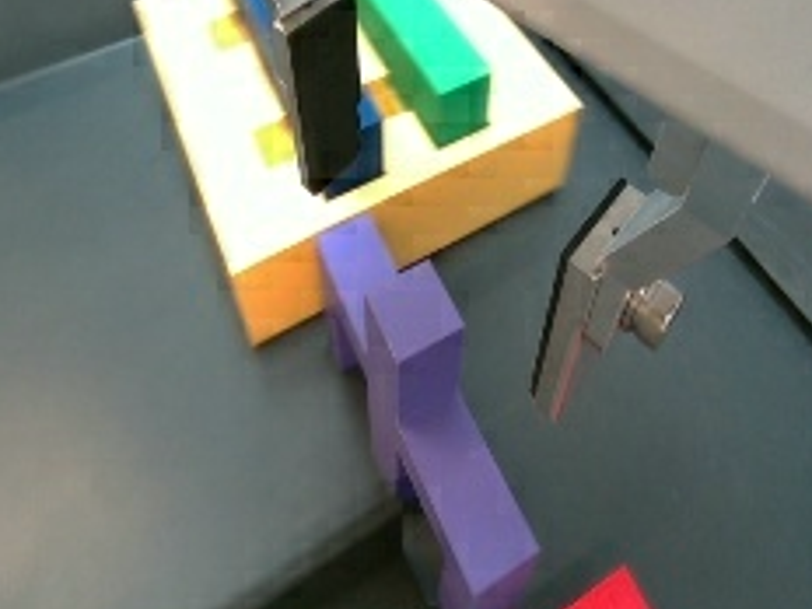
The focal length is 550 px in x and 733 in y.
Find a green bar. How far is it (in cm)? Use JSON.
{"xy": [439, 75], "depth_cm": 31.2}
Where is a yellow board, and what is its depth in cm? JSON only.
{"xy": [229, 113], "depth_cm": 34.1}
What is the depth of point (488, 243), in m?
0.368
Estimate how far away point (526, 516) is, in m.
0.286
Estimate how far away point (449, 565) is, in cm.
21.9
